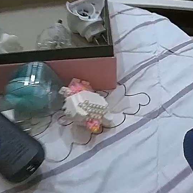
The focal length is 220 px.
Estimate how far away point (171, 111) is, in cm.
21.5
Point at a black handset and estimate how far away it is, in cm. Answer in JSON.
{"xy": [14, 146], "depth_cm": 16.7}
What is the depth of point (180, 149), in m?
0.182
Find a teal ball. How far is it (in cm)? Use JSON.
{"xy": [31, 91], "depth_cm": 20.5}
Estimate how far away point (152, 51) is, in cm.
28.2
